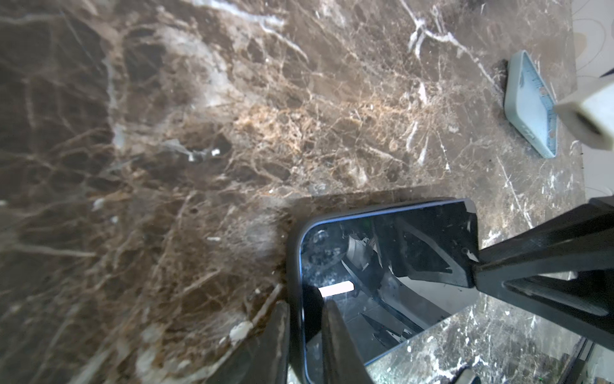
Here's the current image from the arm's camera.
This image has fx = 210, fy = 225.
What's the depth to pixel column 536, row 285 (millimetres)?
I'd estimate 140 millimetres.
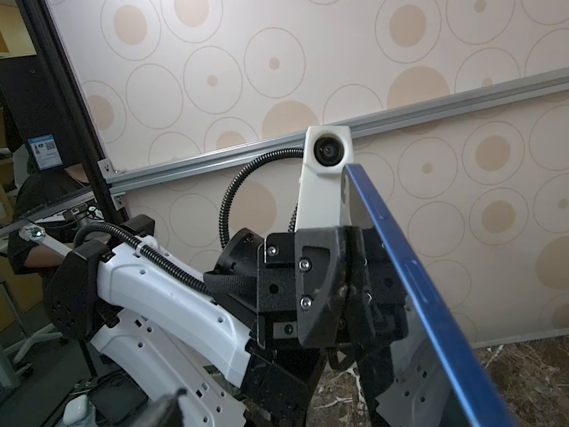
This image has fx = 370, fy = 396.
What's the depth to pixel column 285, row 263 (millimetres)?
I'd estimate 239 millimetres.
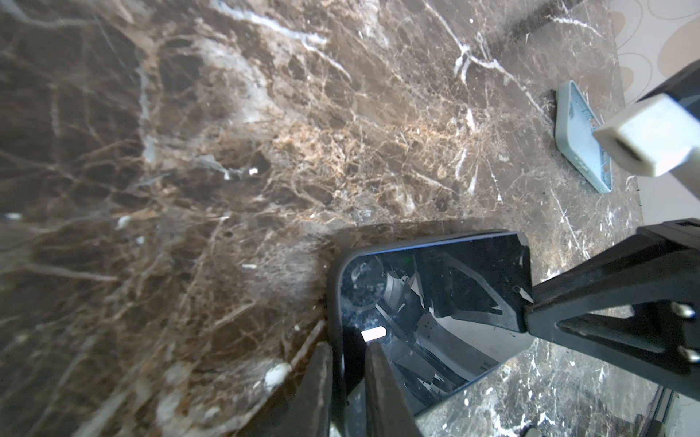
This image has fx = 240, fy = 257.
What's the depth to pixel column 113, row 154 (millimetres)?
I'd estimate 71 millimetres.
